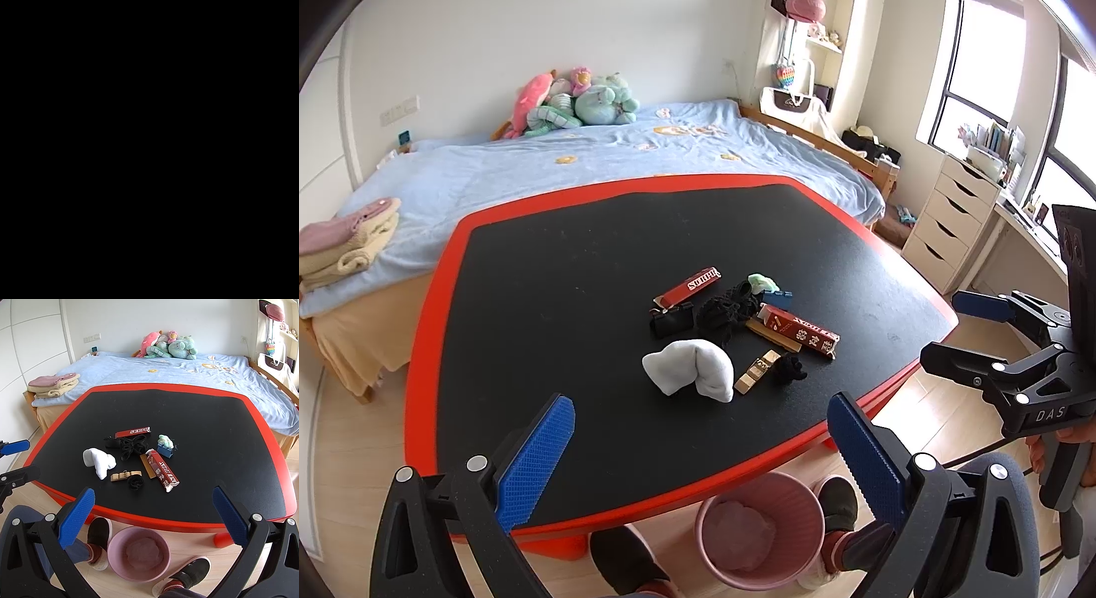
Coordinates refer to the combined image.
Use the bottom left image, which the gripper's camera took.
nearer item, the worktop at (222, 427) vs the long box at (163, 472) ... long box
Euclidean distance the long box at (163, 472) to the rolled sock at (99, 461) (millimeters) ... 115
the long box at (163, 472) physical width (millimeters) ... 26
